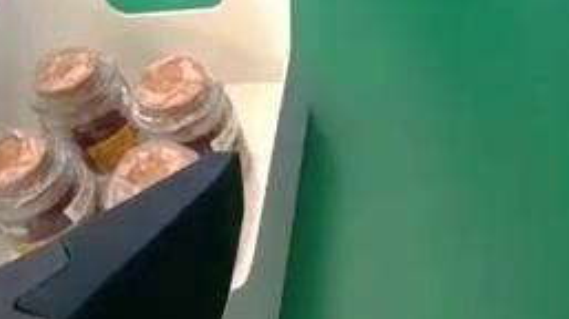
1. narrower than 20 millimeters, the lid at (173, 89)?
No.
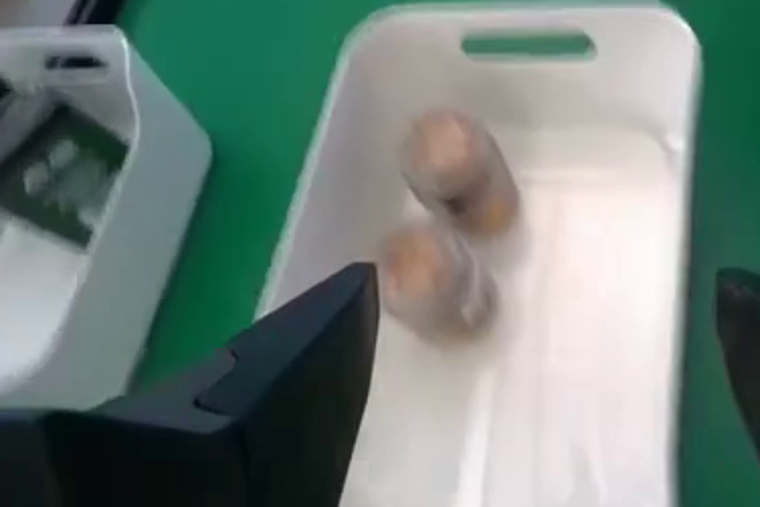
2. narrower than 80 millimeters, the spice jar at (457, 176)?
Yes.
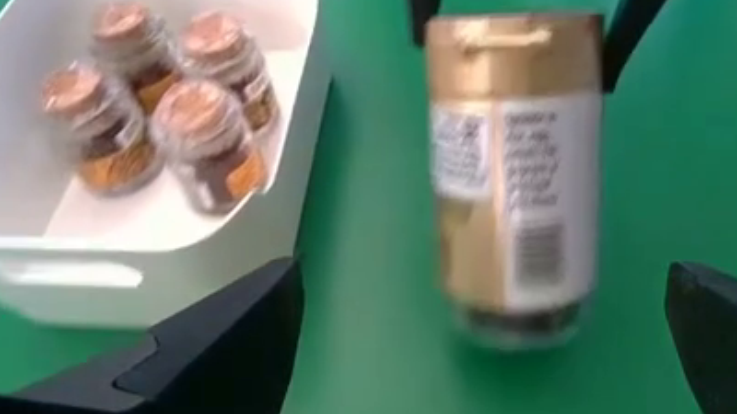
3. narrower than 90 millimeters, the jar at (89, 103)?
Yes.
